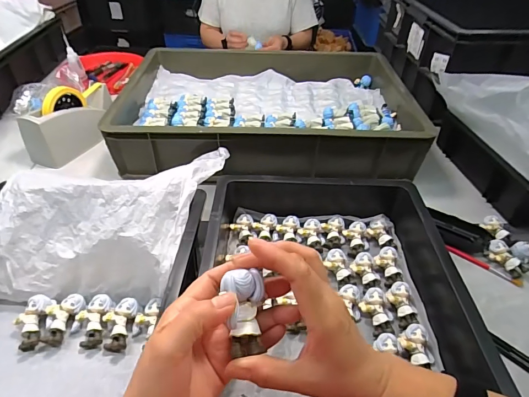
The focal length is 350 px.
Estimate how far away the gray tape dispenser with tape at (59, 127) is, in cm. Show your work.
Edge pixels: (22, 139), (111, 101)
Physical size ≈ 20.2 cm
Size in pixels = √((111 - 22)² + (139 - 101)²) = 97 px
Depth = focal length × physical size / size in pixels = 350 × 20.2 / 97 = 72.9 cm
